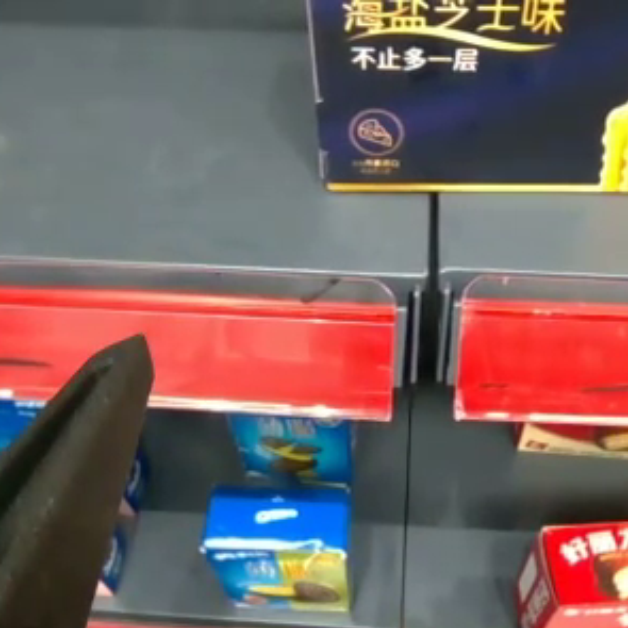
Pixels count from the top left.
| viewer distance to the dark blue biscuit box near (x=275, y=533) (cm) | 47.2 |
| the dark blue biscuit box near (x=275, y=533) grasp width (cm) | 9.7 |
